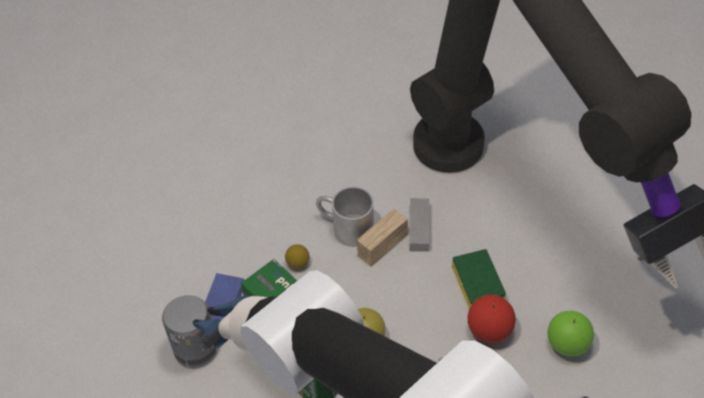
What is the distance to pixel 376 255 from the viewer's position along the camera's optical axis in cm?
168.7

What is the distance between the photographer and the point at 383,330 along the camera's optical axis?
1569mm

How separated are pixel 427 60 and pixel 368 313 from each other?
651 mm

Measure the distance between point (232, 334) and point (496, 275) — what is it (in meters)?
0.624

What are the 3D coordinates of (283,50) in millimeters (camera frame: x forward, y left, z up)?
(2035, 142, 307)

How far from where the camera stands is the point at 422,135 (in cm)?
183.2

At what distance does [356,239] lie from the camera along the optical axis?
170.7 cm

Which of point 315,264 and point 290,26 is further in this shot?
point 290,26

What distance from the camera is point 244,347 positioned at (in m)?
1.145

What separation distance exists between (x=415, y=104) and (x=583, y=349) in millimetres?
523

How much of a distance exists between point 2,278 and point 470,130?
2.875 ft

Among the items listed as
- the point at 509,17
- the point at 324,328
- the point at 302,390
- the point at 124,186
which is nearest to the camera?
the point at 324,328

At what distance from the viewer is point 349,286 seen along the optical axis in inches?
65.93

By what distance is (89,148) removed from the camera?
1.888m

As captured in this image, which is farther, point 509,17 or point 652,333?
point 509,17

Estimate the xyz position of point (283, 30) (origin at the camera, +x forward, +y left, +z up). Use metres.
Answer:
(2.073, 0.145, 0.357)

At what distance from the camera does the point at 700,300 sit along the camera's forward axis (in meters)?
1.634

